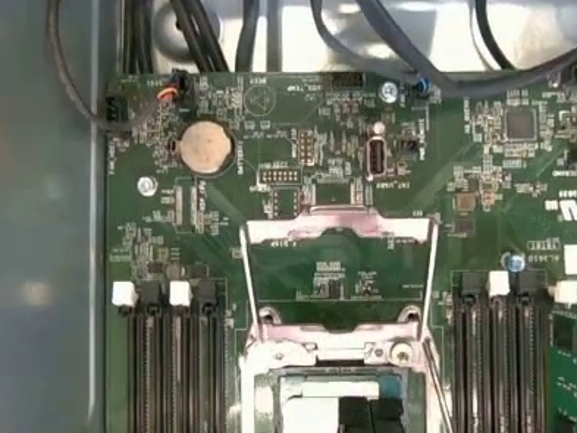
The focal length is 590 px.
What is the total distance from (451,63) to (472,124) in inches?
1.21

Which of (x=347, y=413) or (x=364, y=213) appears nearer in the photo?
(x=347, y=413)

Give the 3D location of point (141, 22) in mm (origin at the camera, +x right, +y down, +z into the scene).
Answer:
(-61, -81, 247)

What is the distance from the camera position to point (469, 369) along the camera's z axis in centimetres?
21.7

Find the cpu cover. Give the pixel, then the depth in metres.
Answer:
(341, 226), 0.219 metres

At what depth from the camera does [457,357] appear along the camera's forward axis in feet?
0.715

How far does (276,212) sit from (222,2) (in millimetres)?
96

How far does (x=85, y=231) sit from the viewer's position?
22.2cm

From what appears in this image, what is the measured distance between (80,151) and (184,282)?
0.198 ft

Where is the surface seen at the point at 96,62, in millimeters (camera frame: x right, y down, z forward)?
(-73, -59, 227)

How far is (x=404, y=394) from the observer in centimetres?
21.8

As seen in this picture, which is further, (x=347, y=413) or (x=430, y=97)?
(x=430, y=97)

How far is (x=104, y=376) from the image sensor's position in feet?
0.761

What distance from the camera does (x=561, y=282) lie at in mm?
198

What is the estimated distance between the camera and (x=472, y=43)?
0.234 m

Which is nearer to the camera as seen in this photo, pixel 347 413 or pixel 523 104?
pixel 347 413

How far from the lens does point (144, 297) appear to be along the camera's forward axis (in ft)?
0.700

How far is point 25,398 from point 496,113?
18.9cm
